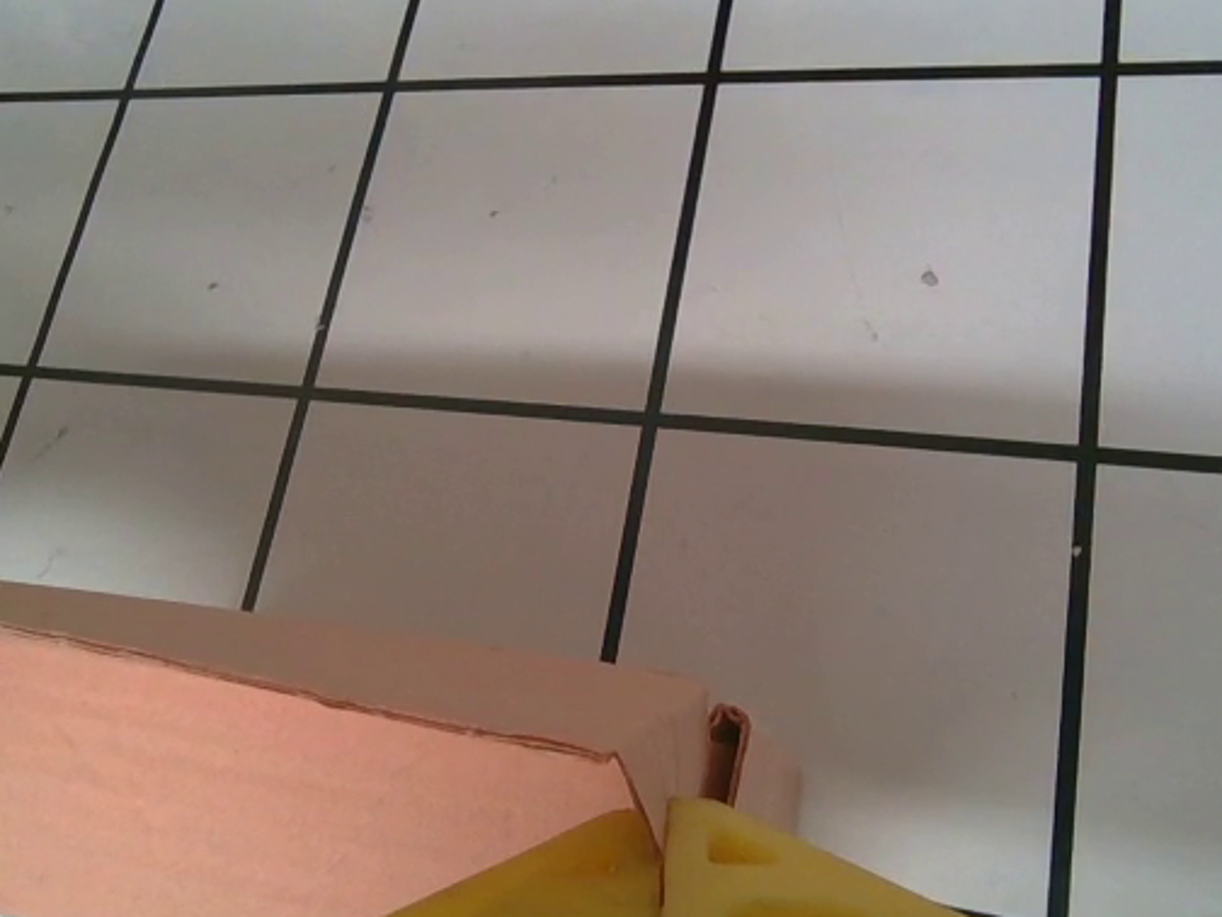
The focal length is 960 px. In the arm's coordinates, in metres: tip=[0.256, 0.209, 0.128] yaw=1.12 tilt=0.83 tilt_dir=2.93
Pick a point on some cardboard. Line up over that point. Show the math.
Cardboard: pixel (197, 787)
Going straight down, the gripper lands at: (794, 854)
Gap right in the picture ≈ -0.059 m
Gap up in the picture ≈ 0.009 m
Picture right, in the arm's axes = (cos(yaw), sin(yaw)) = (cos(1.12), sin(1.12)) = (0.436, 0.900)
Picture up, in the arm's axes = (-sin(yaw), cos(yaw)) = (-0.900, 0.436)
Move = gap right × picture right + gap up × picture up = -0.059 × (0.436, 0.900) + 0.009 × (-0.900, 0.436) = (-0.034, -0.049) m
Goal = tip + move = (0.256, 0.209) + (-0.034, -0.049) = (0.222, 0.160) m
Length of the move = √((-0.034)² + (-0.049)²) = 0.060 m
Already lined up (within 0.02 m)? 0.060 ≥ 0.02, so no
